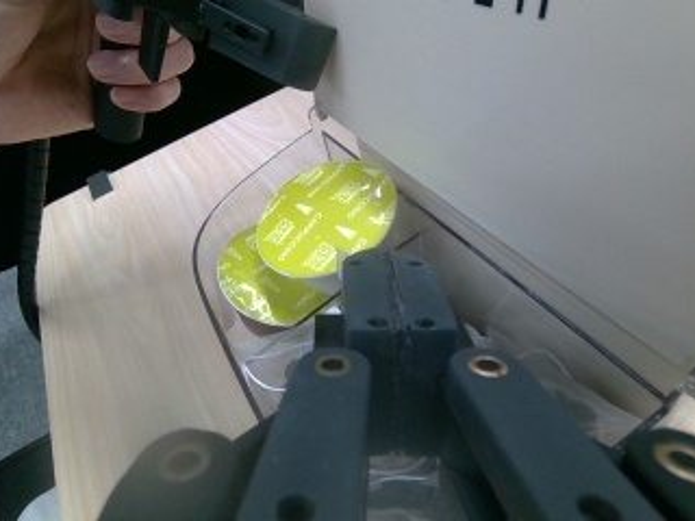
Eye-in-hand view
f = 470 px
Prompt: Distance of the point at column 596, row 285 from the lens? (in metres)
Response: 0.103 m

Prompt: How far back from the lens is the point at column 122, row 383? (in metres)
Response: 0.283 m

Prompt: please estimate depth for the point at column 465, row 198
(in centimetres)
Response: 13.2 cm

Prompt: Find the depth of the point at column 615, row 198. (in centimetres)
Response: 9.1 cm

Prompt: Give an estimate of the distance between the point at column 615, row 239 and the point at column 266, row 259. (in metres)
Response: 0.108 m

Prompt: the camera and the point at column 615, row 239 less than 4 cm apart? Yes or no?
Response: no

